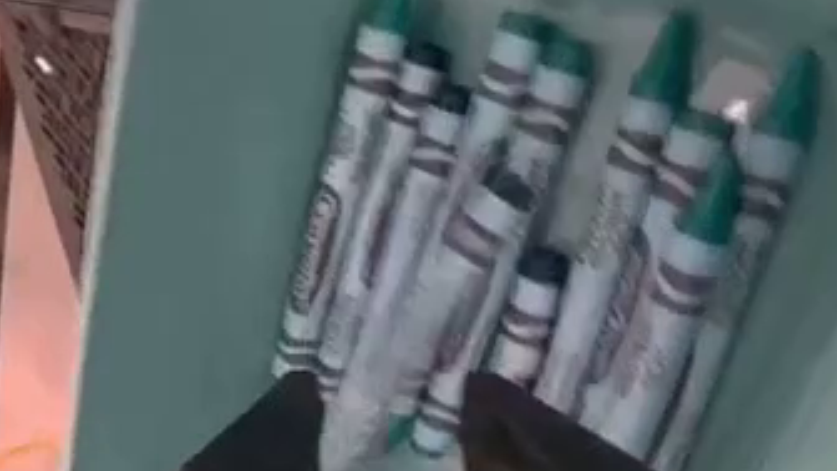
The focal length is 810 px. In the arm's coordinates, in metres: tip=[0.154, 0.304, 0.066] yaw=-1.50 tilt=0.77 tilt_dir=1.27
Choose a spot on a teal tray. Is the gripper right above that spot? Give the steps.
Teal tray: pixel (163, 190)
Going straight down, the gripper lands at: (540, 365)
Offset right in the image: about -0.047 m
Offset up in the image: about 0.030 m
Image right, in the arm's axes = (cos(yaw), sin(yaw)) = (cos(-1.50), sin(-1.50)) = (0.071, -0.997)
Image up, in the arm's axes = (-sin(yaw), cos(yaw)) = (0.997, 0.071)
Move = offset right * image right + offset up * image up = -0.047 * (0.071, -0.997) + 0.030 * (0.997, 0.071) = (0.027, 0.049) m
Goal = tip + move = (0.154, 0.304) + (0.027, 0.049) = (0.181, 0.353) m
Length of the move = sqrt(0.027^2 + 0.049^2) = 0.056 m
Lined up (within 0.02 m)? 0.056 >= 0.02, so no
